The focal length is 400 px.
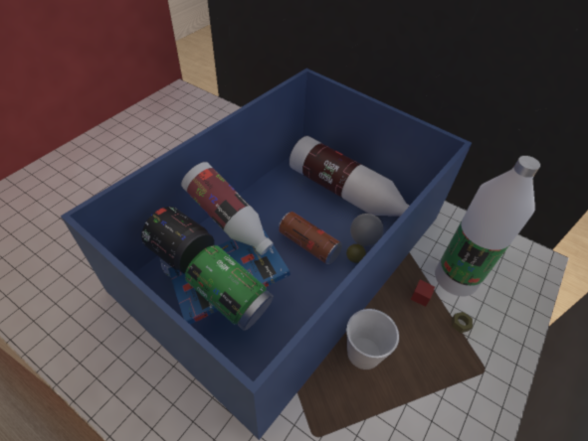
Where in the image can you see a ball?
(366, 229)

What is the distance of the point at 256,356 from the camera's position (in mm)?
702

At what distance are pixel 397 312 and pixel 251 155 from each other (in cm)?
45.8

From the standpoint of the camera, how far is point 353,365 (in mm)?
701

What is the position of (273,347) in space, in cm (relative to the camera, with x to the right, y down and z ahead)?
(-3.6, 22.4, 71.3)

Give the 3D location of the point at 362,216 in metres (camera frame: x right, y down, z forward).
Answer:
(0.138, -0.009, 0.809)

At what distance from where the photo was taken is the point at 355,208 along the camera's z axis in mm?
939

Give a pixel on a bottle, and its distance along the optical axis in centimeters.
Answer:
[226, 207], 68.4 centimeters

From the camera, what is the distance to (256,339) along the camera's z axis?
28.41 inches

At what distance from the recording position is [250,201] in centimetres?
94.0

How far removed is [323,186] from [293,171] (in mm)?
108

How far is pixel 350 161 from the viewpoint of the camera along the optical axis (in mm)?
914

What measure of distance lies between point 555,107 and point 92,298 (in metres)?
1.032

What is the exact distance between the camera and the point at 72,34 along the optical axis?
93.6 centimetres

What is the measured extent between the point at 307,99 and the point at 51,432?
2.658ft

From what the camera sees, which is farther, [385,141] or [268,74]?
[268,74]

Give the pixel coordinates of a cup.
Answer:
(370, 338)

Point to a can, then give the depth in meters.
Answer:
[309,237], 0.815 meters

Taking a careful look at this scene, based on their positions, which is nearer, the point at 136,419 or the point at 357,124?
the point at 136,419

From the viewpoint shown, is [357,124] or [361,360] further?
[357,124]

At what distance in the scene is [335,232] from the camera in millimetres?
888
